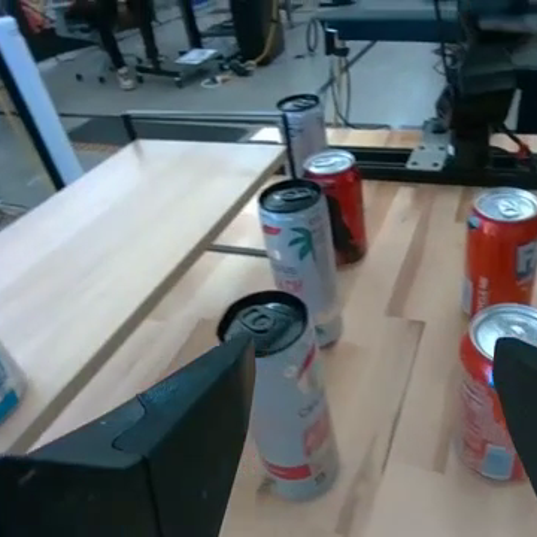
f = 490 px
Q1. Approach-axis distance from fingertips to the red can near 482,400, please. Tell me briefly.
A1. Around 15.8 cm to go.

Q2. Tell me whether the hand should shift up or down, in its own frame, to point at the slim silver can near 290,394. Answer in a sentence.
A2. You'd move down.

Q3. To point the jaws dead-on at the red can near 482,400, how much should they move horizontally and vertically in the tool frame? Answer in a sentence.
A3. Move 8.3 cm right and 12.1 cm down.

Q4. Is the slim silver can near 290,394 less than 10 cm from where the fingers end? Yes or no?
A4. No.

